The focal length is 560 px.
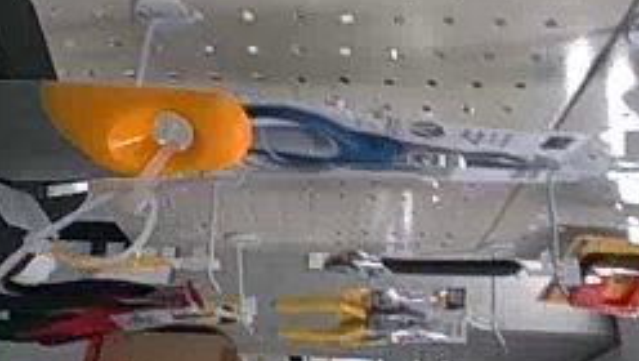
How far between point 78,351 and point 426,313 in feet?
8.801

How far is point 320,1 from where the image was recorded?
0.309 m

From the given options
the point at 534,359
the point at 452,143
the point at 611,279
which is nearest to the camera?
the point at 452,143

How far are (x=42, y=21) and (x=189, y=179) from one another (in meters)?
0.205

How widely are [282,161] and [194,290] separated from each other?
0.336 m

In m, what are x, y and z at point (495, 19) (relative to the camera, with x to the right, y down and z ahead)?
(0.100, -0.092, 0.316)

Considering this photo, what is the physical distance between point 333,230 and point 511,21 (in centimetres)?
32.9

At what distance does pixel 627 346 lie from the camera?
8.574ft

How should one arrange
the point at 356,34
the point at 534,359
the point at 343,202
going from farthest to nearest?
the point at 534,359 → the point at 343,202 → the point at 356,34

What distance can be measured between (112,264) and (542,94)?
35.1 cm

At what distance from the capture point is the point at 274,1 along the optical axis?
1.019 ft

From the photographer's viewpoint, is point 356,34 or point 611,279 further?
point 611,279

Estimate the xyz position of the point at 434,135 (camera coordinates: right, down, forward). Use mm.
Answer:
(56, -22, 273)

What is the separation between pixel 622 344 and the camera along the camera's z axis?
2650 millimetres

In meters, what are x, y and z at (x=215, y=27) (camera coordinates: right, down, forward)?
(-0.063, -0.092, 0.331)

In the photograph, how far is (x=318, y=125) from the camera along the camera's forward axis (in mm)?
267

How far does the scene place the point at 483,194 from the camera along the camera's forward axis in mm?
509

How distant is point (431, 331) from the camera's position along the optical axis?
59.6 centimetres

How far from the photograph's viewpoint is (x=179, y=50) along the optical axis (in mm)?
351

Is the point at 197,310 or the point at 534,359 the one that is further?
the point at 534,359

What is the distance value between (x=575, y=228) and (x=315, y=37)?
36.9 centimetres

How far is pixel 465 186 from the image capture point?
1.635 ft

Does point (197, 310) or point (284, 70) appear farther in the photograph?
point (197, 310)
